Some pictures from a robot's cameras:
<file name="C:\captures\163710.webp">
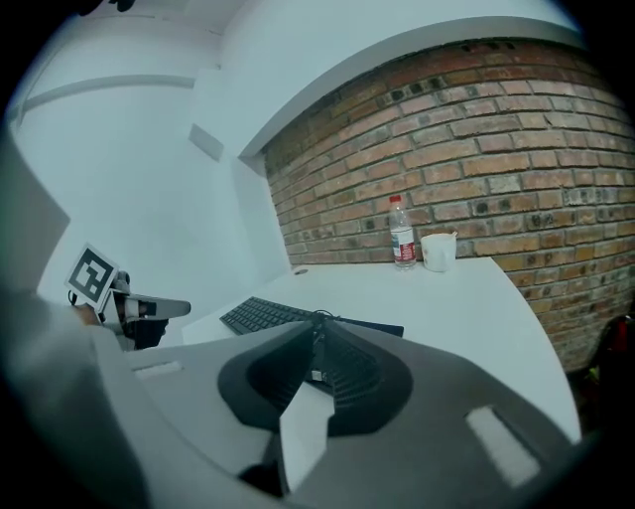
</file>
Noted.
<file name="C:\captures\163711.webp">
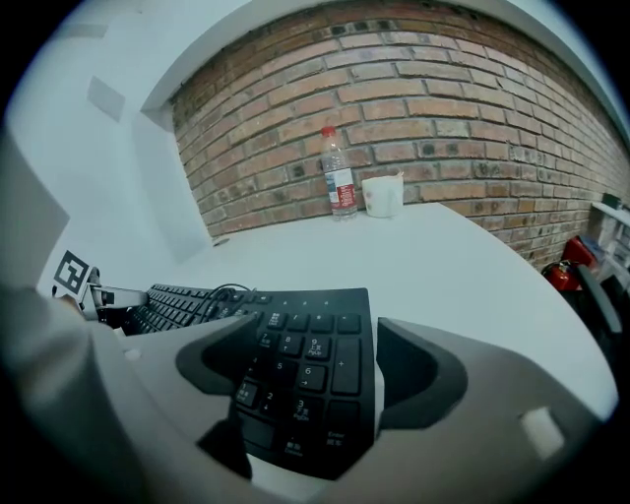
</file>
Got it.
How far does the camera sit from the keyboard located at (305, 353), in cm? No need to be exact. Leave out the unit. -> 8
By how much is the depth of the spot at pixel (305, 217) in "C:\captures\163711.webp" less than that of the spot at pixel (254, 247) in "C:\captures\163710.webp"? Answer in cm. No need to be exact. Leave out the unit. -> 27
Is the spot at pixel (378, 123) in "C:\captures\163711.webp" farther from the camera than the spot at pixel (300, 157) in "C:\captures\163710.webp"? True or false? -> False.
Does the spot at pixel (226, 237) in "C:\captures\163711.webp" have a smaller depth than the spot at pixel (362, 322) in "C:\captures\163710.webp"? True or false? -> False.
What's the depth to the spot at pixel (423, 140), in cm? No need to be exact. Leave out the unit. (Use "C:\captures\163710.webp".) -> 34
